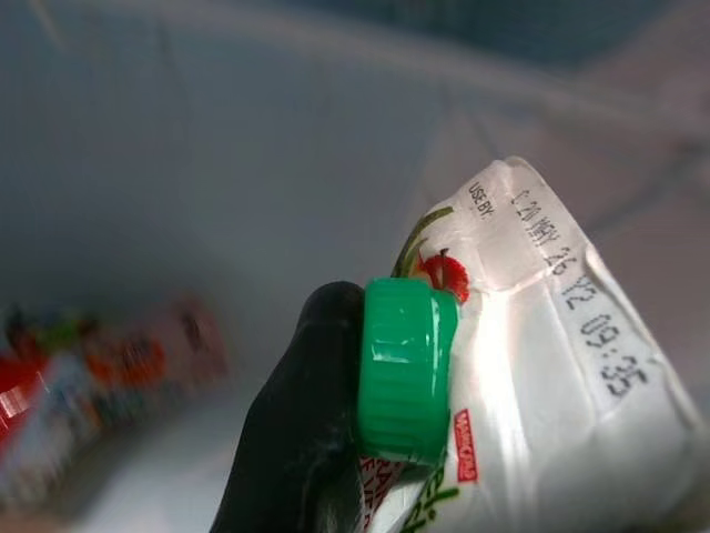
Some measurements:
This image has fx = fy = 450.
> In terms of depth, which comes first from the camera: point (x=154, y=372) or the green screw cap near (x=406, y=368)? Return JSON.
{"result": "green screw cap near (x=406, y=368)"}
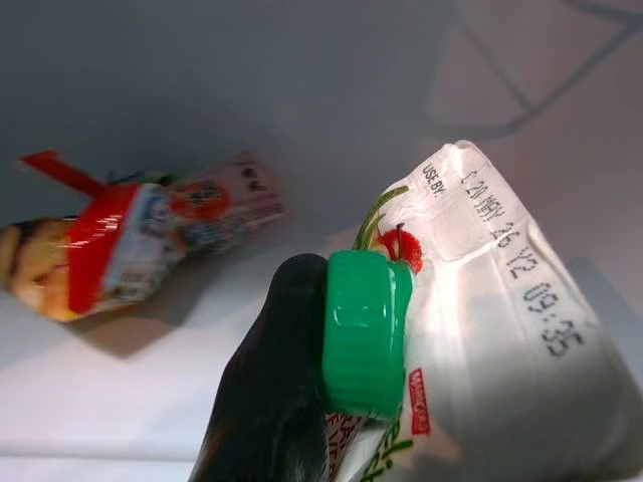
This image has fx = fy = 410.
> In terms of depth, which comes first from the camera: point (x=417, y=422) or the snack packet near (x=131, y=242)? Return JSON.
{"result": "point (x=417, y=422)"}
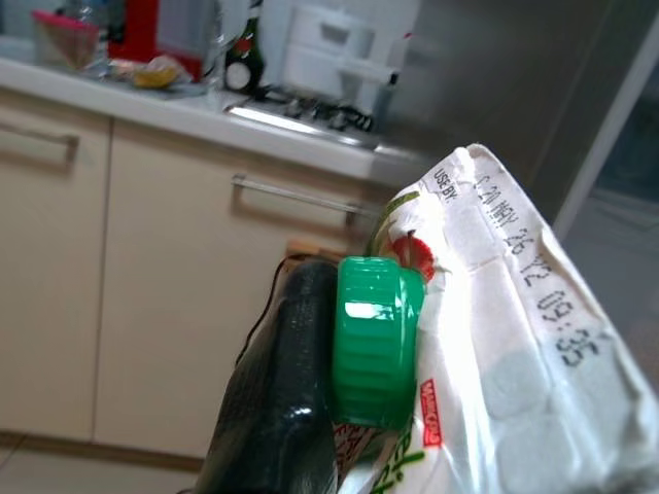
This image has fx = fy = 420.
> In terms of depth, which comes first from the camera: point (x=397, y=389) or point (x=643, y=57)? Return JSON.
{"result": "point (x=397, y=389)"}
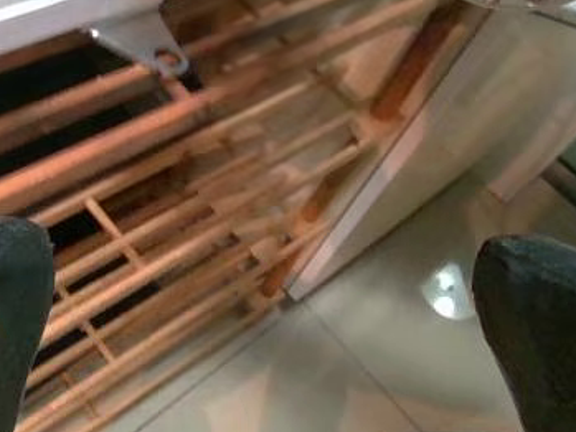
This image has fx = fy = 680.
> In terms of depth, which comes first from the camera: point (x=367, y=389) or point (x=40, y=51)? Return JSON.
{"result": "point (x=40, y=51)"}
